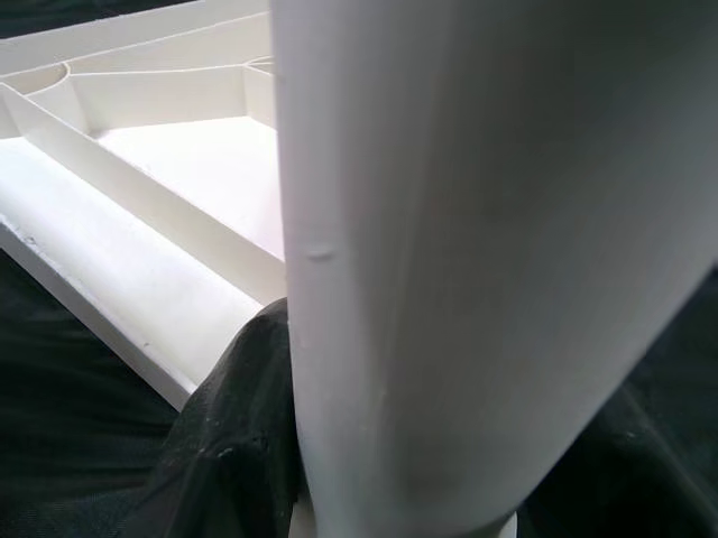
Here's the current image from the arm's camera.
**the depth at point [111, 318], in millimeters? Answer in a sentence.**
From the lens, point [111, 318] is about 129 millimeters away.

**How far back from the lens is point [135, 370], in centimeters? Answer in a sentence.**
Point [135, 370] is at a depth of 12.8 centimeters.

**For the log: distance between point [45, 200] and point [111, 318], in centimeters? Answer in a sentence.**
The real-world distance between point [45, 200] and point [111, 318] is approximately 9.1 centimeters.

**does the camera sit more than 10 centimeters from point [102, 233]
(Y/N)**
Y

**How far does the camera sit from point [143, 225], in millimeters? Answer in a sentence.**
Along the camera's viewing axis, point [143, 225] is 174 millimeters out.

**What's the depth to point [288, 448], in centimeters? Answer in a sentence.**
Seen from the camera, point [288, 448] lies at a depth of 6.1 centimeters.

